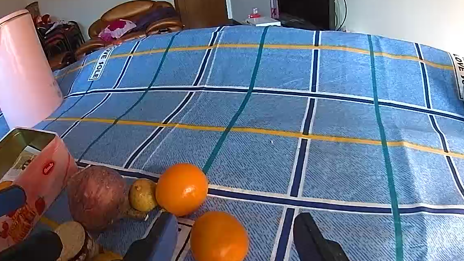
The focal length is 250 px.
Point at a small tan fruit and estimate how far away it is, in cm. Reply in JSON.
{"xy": [143, 191], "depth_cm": 17.5}
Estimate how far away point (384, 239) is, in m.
0.14
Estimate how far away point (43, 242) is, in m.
0.10
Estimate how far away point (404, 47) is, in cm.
27.1
